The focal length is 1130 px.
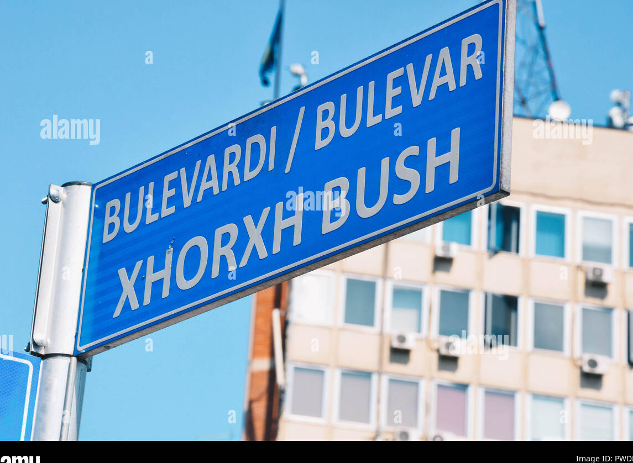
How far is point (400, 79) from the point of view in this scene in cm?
336

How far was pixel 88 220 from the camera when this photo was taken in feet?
12.6

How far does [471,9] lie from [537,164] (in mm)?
23026

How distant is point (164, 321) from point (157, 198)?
0.47 metres

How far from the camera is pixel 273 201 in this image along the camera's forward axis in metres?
3.50

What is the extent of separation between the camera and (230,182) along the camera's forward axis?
11.9 feet

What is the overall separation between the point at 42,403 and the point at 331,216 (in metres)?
1.08

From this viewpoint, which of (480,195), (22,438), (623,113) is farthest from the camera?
(623,113)

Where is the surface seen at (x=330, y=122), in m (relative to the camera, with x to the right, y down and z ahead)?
(0.04, -0.34, 3.48)

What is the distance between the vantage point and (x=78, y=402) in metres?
3.54

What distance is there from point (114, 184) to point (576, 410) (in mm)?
21796

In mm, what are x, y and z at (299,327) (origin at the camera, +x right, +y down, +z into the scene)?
(-363, 2032, 23881)

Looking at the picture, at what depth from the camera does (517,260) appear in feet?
82.9

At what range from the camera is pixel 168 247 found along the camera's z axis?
364 cm

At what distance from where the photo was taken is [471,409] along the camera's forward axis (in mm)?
23858

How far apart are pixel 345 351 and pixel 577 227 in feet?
20.5

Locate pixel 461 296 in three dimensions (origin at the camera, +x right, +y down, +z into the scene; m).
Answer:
(3.19, 1.44, 24.71)

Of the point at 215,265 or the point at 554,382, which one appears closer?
the point at 215,265

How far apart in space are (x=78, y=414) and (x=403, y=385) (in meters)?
20.6

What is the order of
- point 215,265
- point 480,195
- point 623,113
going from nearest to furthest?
1. point 480,195
2. point 215,265
3. point 623,113

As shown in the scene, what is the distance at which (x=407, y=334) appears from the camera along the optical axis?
2373cm

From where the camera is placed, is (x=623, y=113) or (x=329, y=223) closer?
(x=329, y=223)
